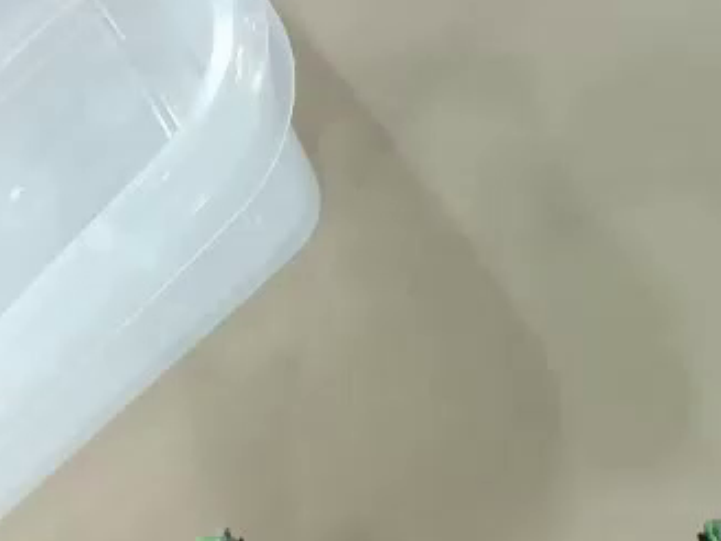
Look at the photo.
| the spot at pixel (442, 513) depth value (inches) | 9.3 |
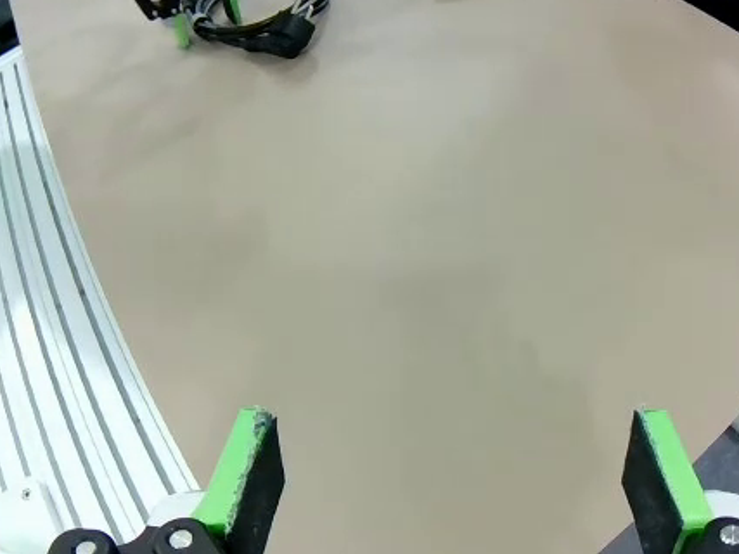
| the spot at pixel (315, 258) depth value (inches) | 15.5 |
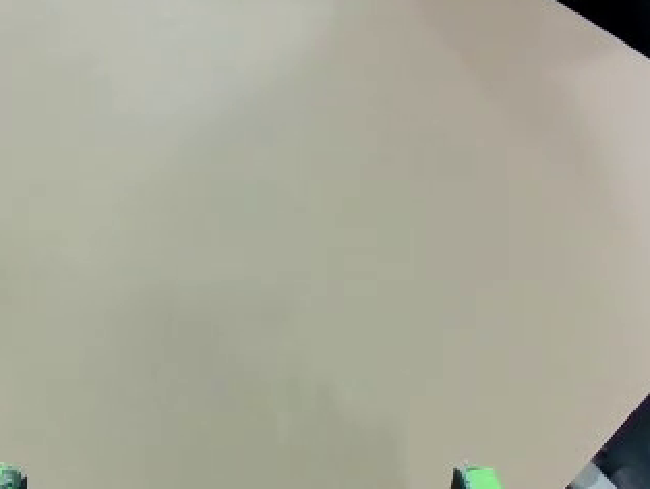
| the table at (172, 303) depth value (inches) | 14.6 |
